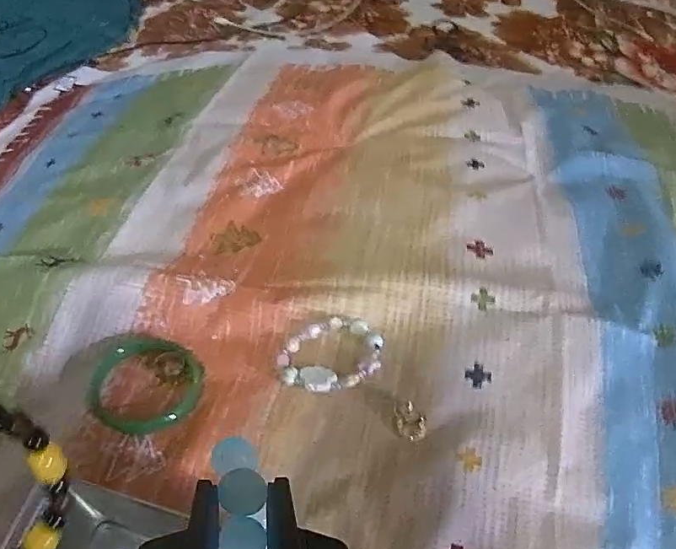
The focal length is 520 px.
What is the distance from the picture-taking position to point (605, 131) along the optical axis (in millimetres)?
520

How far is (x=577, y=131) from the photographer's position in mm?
516

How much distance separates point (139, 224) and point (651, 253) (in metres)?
0.438

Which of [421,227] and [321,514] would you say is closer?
[321,514]

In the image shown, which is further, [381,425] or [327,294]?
[327,294]

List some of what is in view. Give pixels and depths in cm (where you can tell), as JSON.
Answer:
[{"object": "pale blue bead bracelet", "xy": [239, 524]}, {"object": "teal shirt", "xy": [36, 5], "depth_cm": 79.1}, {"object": "metal tray", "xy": [91, 524], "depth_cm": 23.0}, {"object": "pearl bracelet", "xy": [330, 354]}, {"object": "striped blanket", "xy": [504, 295], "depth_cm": 34.6}, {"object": "green bangle", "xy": [150, 384]}]

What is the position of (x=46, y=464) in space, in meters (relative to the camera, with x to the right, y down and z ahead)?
(-0.095, 0.060, 0.142)

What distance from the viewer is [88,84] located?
2.309 feet

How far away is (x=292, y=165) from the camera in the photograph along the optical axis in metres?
0.478

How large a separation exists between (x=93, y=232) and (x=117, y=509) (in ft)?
0.937

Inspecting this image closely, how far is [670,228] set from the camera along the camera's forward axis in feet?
1.326

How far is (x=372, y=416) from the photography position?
293mm

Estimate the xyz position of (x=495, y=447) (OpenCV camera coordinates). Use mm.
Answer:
(91, 92, 271)

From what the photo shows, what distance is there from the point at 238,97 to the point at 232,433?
1.412 feet

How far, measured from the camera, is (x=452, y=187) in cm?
43.7

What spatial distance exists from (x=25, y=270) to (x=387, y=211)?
0.310 metres

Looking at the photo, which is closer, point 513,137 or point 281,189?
point 281,189

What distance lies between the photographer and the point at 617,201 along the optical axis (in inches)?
16.90
